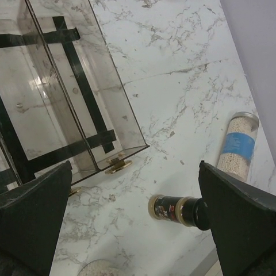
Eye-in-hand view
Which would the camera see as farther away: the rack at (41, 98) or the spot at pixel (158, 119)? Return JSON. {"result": "spot at pixel (158, 119)"}
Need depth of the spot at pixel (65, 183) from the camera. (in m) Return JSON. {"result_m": 0.138}
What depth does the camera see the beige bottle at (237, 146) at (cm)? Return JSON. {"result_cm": 44.5}
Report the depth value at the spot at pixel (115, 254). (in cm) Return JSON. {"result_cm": 32.2}
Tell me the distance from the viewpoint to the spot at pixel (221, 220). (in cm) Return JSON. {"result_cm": 11.2}
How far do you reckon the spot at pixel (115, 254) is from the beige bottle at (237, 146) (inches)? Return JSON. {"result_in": 11.9}
